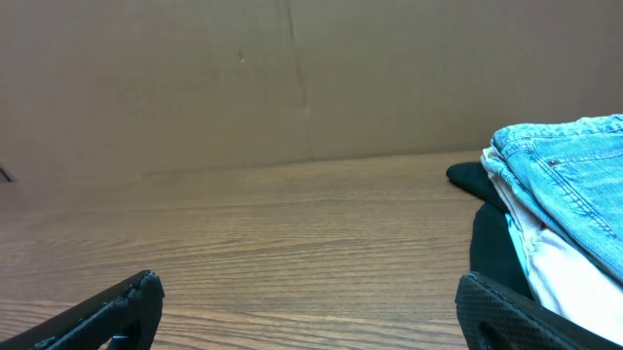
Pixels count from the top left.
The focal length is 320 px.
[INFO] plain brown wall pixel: [291, 79]
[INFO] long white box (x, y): long white box not visible
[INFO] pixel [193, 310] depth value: 0.339 meters
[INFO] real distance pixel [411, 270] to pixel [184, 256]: 0.295 meters
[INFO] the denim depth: 0.352 meters
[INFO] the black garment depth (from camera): 0.348 meters
